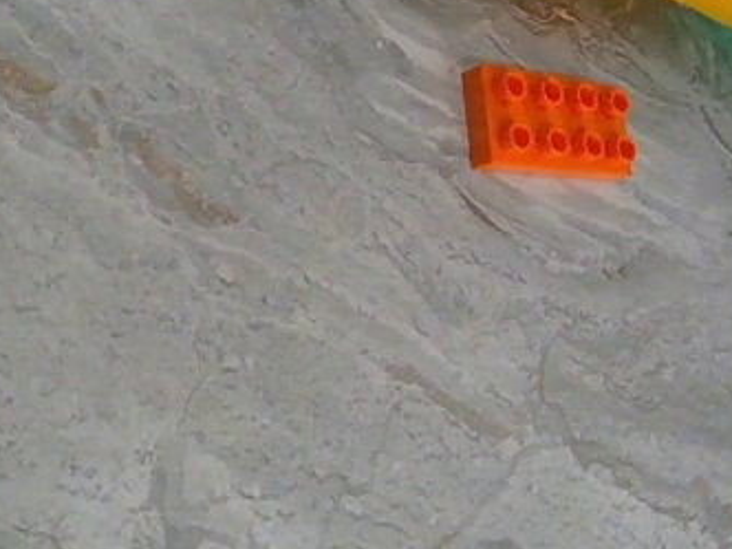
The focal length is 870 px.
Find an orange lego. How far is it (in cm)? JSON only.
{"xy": [534, 122], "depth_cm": 26.8}
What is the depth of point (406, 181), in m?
0.250
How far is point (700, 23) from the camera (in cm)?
34.7
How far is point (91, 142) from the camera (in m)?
0.203
